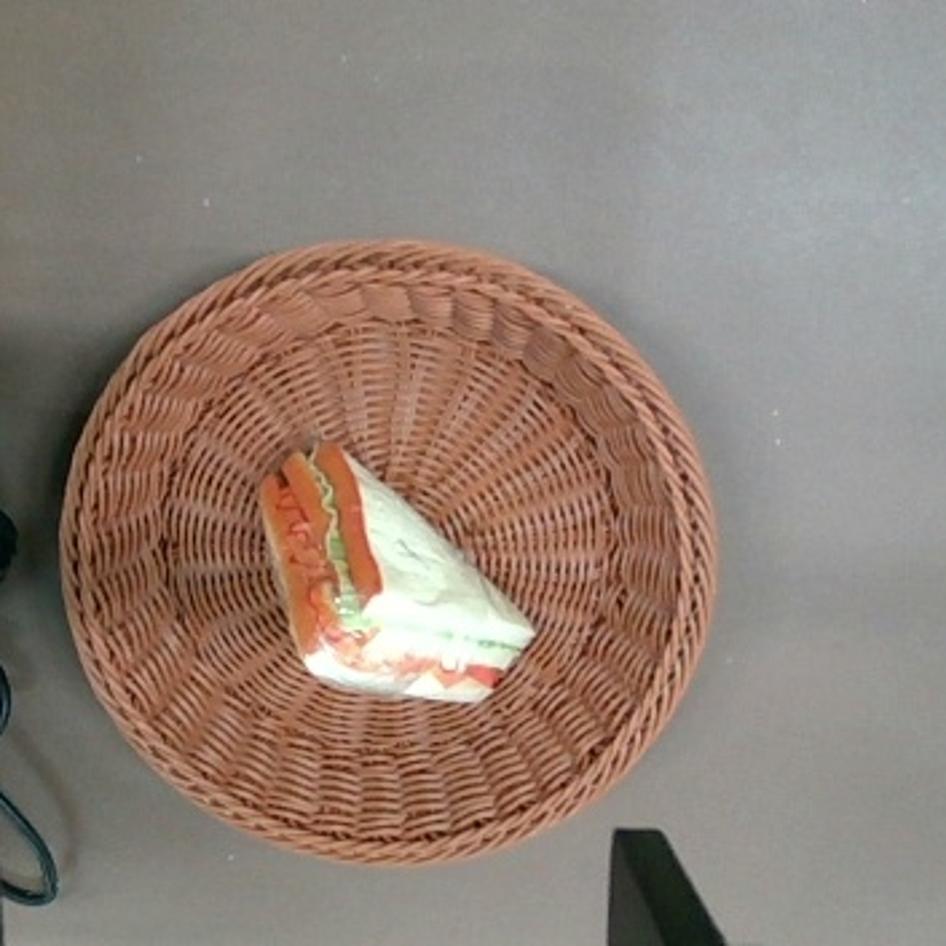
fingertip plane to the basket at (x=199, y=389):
0.332m
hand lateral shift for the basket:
left: 0.074m
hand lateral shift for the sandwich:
right: 0.011m
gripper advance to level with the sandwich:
0.235m
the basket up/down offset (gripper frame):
up: 0.054m
